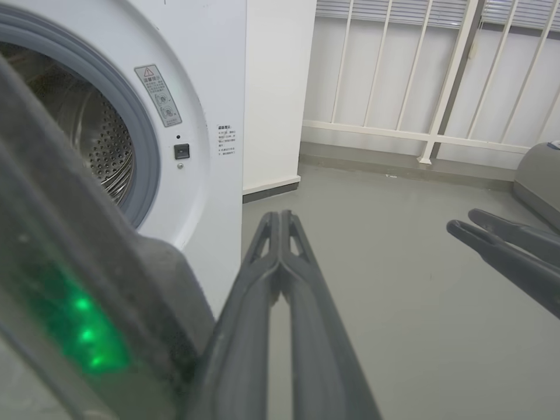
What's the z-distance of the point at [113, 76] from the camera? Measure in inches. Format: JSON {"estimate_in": 13.2}
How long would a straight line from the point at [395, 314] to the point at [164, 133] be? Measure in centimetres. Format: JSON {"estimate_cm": 74.6}
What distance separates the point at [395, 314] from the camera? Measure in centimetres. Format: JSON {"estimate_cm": 80.2}
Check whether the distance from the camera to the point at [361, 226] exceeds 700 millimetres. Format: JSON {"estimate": true}
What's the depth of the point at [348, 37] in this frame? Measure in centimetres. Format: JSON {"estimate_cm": 157.9}
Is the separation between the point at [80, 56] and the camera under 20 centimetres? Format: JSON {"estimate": false}
